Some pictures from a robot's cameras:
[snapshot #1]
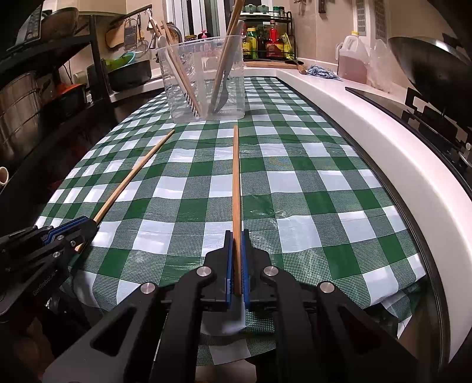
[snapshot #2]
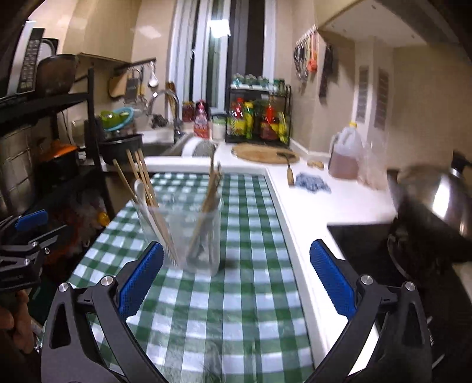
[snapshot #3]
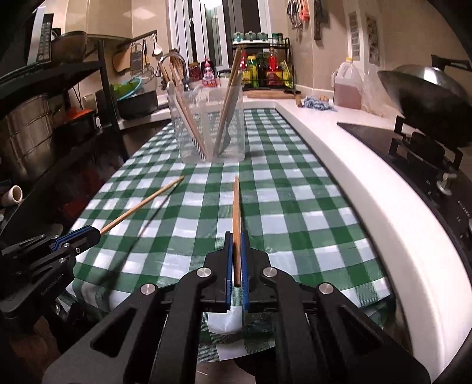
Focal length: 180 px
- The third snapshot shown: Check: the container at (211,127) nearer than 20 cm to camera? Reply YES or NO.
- NO.
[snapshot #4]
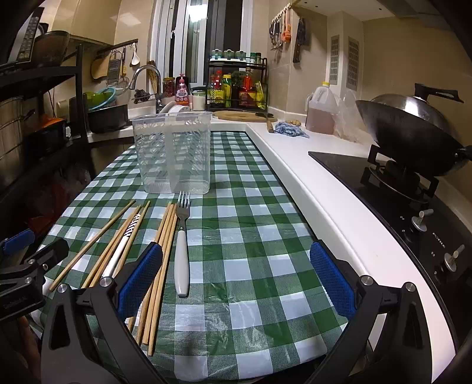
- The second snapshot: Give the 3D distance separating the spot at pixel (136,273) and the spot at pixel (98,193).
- 97.5 cm.
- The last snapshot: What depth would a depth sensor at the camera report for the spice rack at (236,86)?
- 107.1 cm.
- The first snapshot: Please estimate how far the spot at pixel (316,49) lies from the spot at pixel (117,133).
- 90.0 cm.
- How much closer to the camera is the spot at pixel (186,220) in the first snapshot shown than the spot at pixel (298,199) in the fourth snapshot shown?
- 14.6 cm.
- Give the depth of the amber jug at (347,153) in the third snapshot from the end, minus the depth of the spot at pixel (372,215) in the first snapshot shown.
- 49.2 cm.
